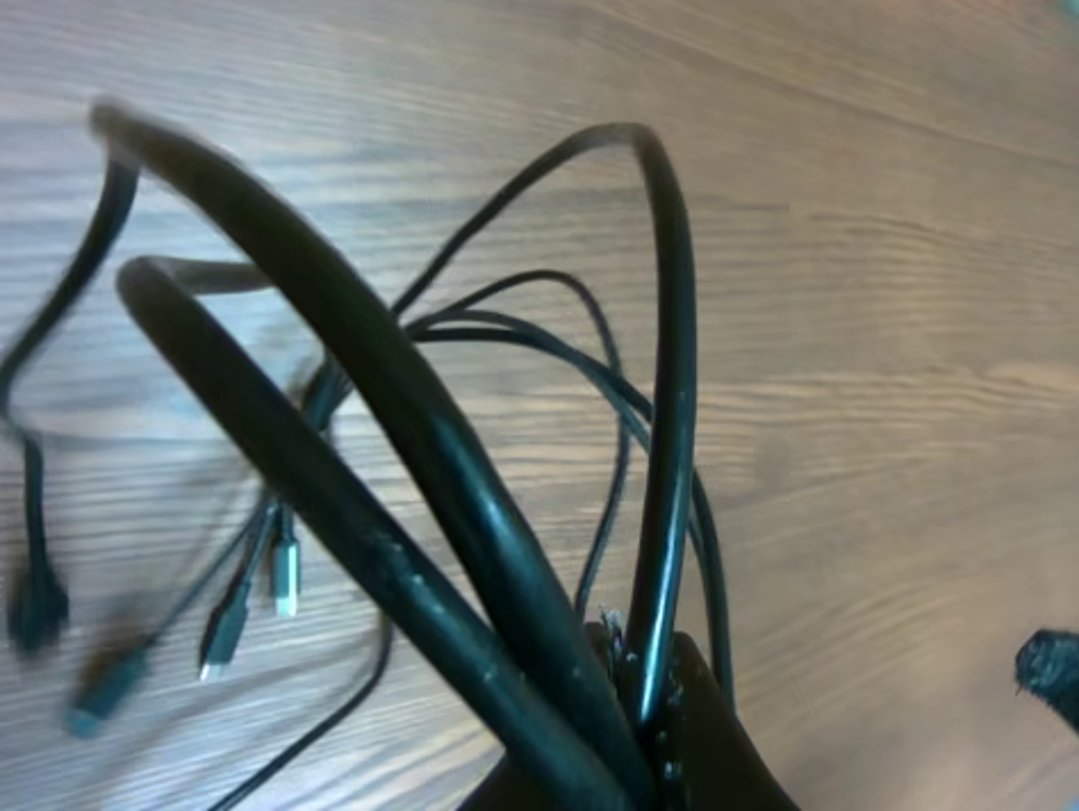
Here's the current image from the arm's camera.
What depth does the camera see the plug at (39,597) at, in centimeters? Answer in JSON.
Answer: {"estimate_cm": 27}
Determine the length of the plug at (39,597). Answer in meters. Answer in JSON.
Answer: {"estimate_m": 0.03}
